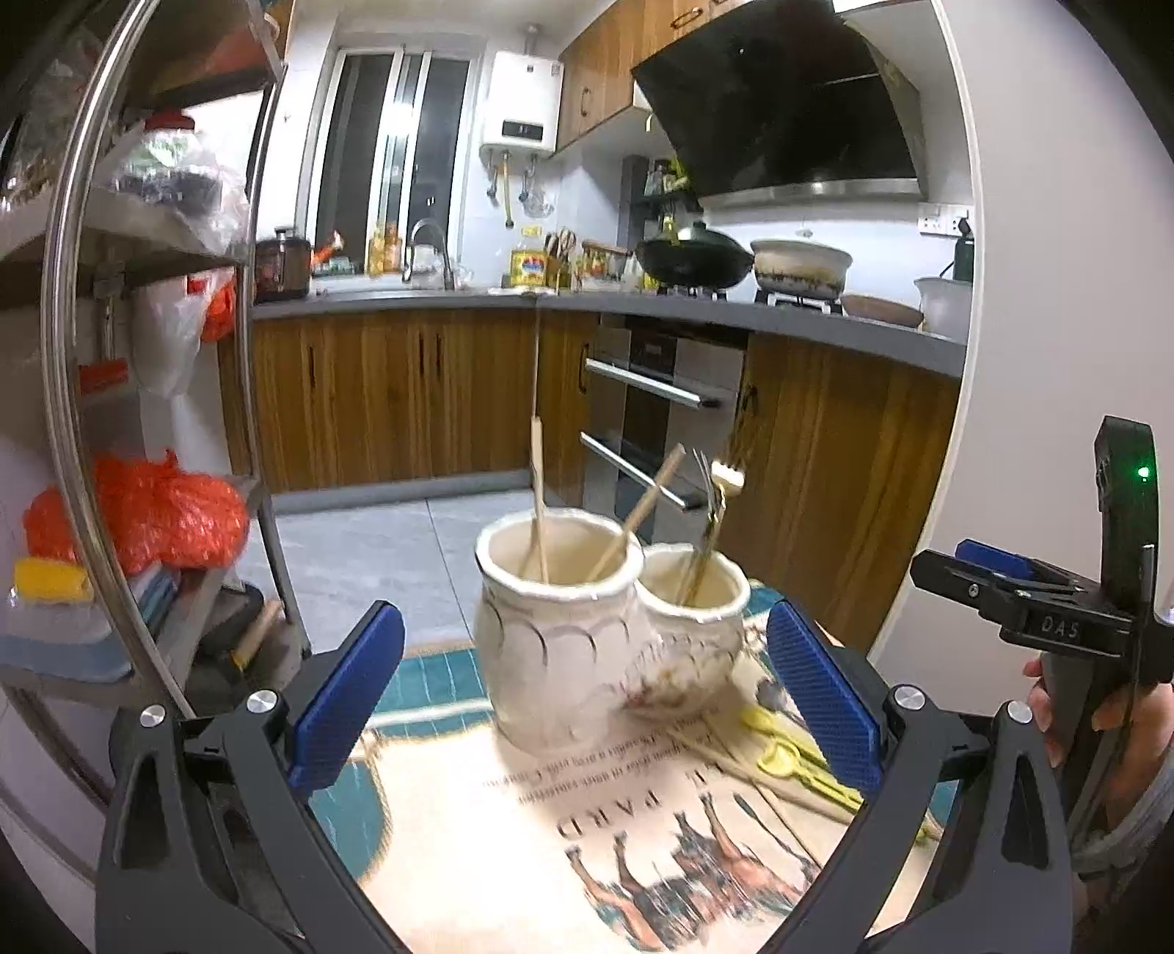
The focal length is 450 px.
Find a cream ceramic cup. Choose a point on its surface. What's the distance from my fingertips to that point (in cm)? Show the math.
Where the fingertips would meet: at (581, 600), depth ≈ 13.1 cm
Cream ceramic cup: at (556, 647), depth ≈ 20.0 cm
Forward = object depth − fingertip depth = 20.0 − 13.1 = 6.9 cm
Right of the fingertips ≈ -1.2 cm
Down from the fingertips ≈ 4.2 cm
Distance = √(forward² + right² + down²) = √(6.9² + (-1.2)² + 4.2²) = 8.2 cm
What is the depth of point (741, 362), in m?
0.738
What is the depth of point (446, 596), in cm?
118.5
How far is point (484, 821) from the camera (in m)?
0.191
